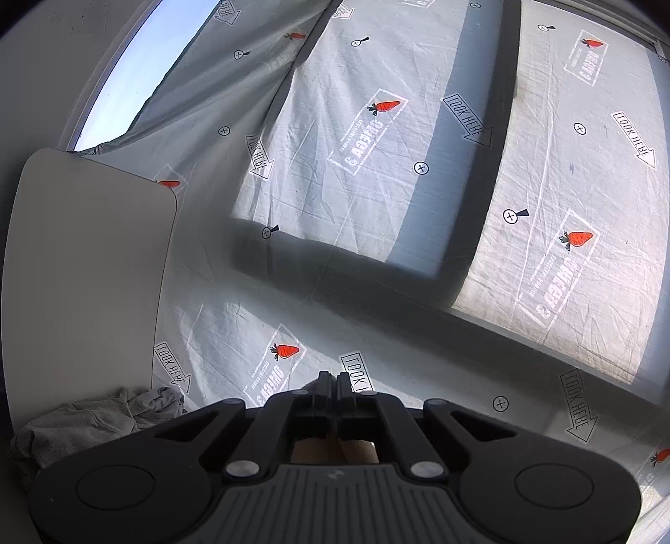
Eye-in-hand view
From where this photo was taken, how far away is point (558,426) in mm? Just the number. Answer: 405
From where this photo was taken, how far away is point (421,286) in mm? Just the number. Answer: 527
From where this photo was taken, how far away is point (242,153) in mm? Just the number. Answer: 689
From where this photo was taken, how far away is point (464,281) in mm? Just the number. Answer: 499
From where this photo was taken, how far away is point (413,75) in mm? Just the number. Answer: 534
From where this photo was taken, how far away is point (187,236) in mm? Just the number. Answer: 658
